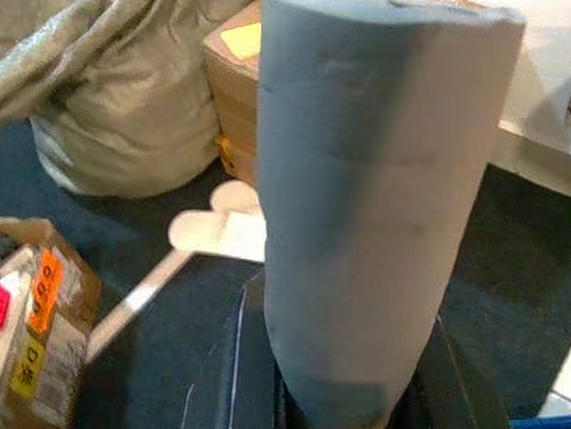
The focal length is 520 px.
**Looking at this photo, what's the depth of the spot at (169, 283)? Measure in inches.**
Its depth is about 37.1 in.

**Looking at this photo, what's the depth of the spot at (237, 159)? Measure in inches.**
Its depth is about 39.5 in.

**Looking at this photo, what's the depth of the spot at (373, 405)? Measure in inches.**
Its depth is about 2.6 in.

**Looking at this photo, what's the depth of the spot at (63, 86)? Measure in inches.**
Its depth is about 31.9 in.

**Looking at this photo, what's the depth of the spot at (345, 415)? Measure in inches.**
Its depth is about 2.6 in.

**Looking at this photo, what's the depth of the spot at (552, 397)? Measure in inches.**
Its depth is about 30.0 in.

